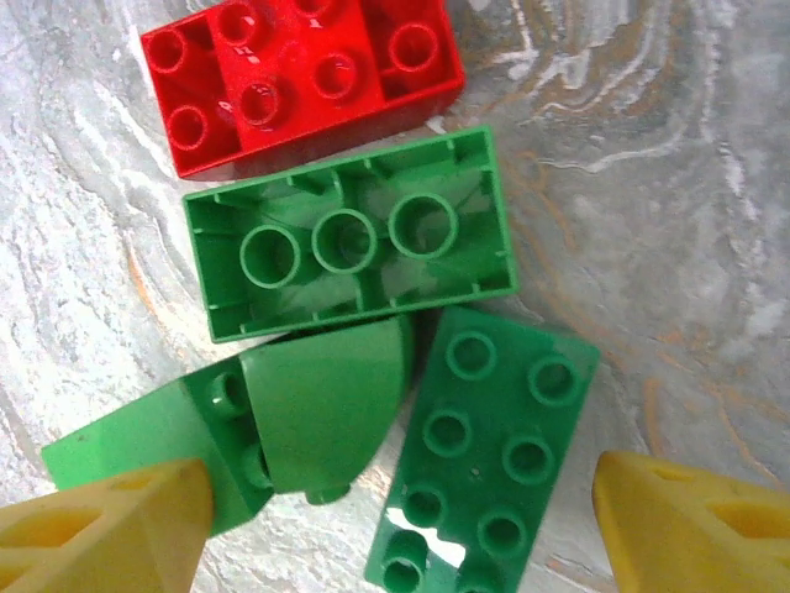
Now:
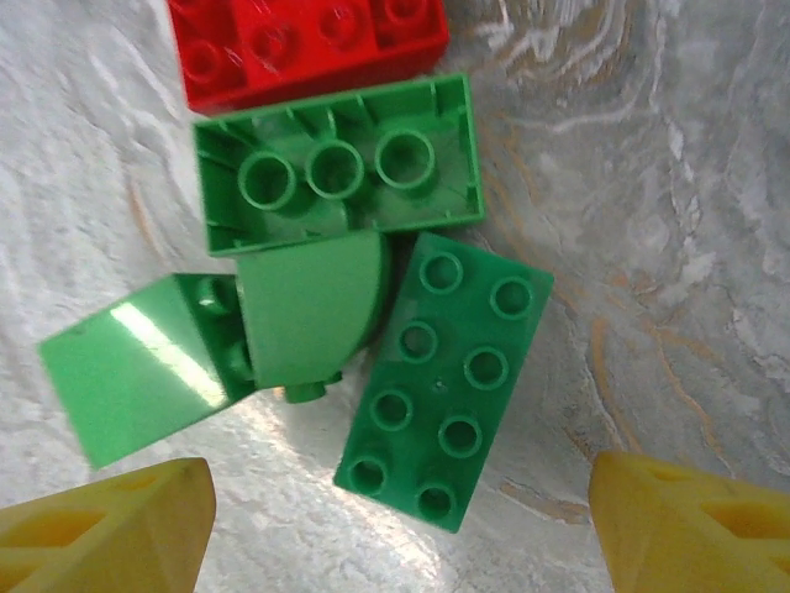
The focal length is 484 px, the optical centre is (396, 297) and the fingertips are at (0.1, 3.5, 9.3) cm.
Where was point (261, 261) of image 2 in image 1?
[269, 355]
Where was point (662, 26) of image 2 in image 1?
[712, 41]
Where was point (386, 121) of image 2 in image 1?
[399, 175]
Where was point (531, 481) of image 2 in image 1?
[580, 556]
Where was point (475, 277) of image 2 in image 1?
[511, 357]
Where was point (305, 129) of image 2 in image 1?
[309, 189]
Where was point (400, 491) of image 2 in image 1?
[439, 586]
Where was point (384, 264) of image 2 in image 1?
[406, 347]
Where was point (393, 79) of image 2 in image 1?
[403, 128]
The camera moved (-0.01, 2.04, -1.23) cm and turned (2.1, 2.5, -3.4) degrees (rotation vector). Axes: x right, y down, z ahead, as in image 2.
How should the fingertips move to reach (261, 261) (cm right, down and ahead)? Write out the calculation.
Match in image 1: (269, 355)
Lens distortion: small
Without the rotation = (269, 355) rotated by (-2.1, -2.5, 3.4) degrees = (242, 366)
Shift in y = 366 − 261 = 105 px
Pixels from centre = 366 − 297 = 69 px
Depth = (focal length × move down − pixels from centre × move ahead) / shift = (484 × 2.04 − 69 × (-1.23)) / 105 = (987.36 − (-84.87)) / 105 = 1072.23 / 105 = 10.2 cm
Right of the camera = (x − centre x) × depth / focal length = (261 − 396) × 10.2 / 484 = -2.8 cm
Down from the camera = (y − centre y) × depth / focal length = (261 − 297) × 10.2 / 484 = -0.8 cm
From the fingertips = (right, down, depth) − fingertips = (-2.8, -0.8, 10.2) − (0.1, 3.5, 9.3) = (-2.9, -4.3, 0.9) cm
Between the fingers? no
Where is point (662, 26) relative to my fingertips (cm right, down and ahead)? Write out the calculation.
Match in image 1: (712, 41)
Lens distortion: small
Without the rotation = (712, 41) rotated by (-2.1, -2.5, 3.4) degrees = (691, 87)
Shift in y = 87 − 26 = 61 px
Pixels from centre = 87 − 297 = -210 px
Depth = (focal length × move down − pixels from centre × move ahead) / shift = (484 × 2.04 − (-210) × (-1.23)) / 61 = (987.36 − 258.3) / 61 = 729.06 / 61 = 12.0 cm
Right of the camera = (x − centre x) × depth / focal length = (662 − 396) × 12.0 / 484 = 6.6 cm
Down from the camera = (y − centre y) × depth / focal length = (26 − 297) × 12.0 / 484 = -6.7 cm
From the fingertips = (right, down, depth) − fingertips = (6.6, -6.7, 12.0) − (0.1, 3.5, 9.3) = (6.5, -10.2, 2.7) cm
Between the fingers? no
